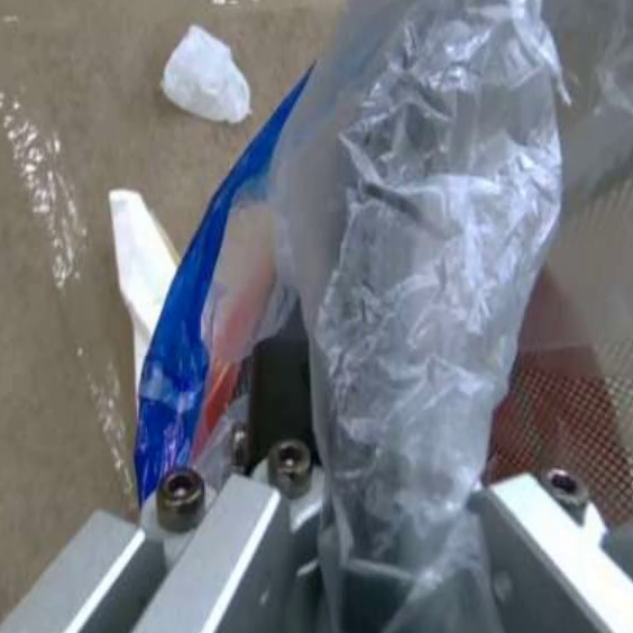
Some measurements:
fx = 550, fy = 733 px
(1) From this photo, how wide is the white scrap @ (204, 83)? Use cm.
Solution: 9.6
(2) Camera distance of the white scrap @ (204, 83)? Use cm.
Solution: 59.1
